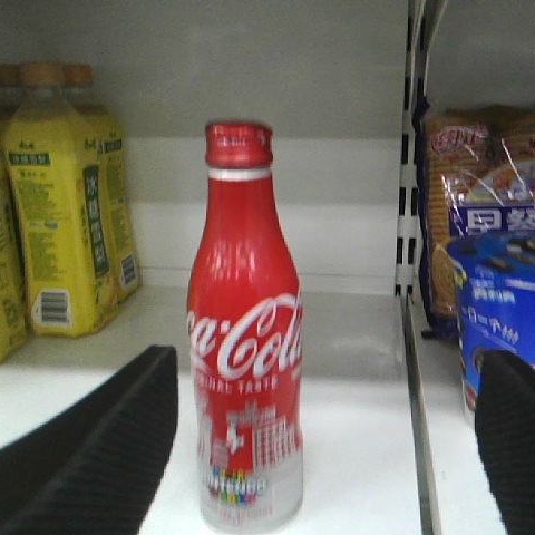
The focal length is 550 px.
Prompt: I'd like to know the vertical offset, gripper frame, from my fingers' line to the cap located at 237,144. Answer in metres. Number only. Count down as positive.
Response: -0.031

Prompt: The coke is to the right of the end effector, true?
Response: no

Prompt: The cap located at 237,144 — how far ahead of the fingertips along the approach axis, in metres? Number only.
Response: 0.119

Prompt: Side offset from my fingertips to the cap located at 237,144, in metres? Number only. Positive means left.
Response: 0.037

